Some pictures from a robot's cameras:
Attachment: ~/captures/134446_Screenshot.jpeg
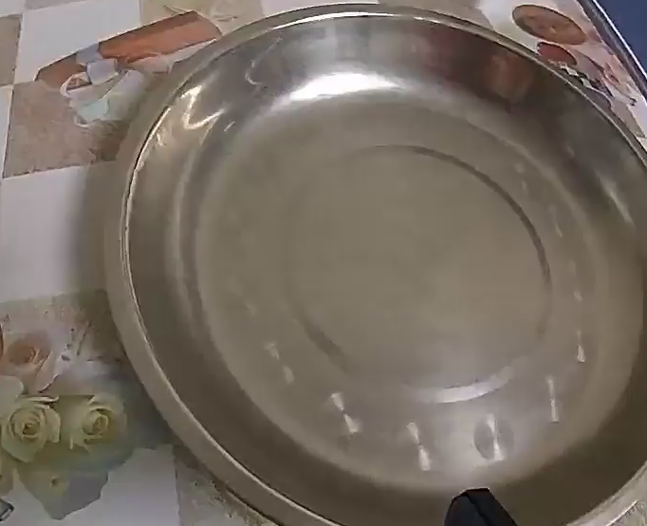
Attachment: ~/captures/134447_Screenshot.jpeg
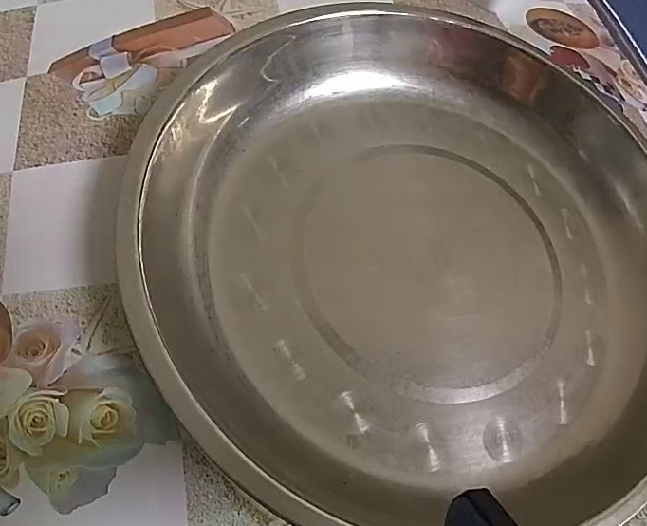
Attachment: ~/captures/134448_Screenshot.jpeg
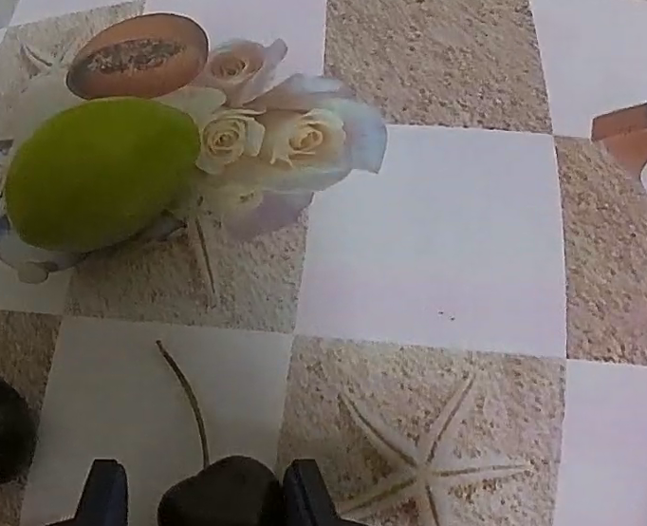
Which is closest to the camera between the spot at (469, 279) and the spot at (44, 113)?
the spot at (469, 279)
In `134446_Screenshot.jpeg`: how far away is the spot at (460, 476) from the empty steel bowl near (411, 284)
about 0.073m
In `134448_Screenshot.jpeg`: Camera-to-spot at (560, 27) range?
about 0.162m
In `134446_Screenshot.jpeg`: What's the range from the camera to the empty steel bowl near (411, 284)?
about 0.220m
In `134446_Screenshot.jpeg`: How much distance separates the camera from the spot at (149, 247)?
about 0.189m
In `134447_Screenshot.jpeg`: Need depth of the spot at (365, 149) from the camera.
about 0.246m
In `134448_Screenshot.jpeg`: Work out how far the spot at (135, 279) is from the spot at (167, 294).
about 0.011m
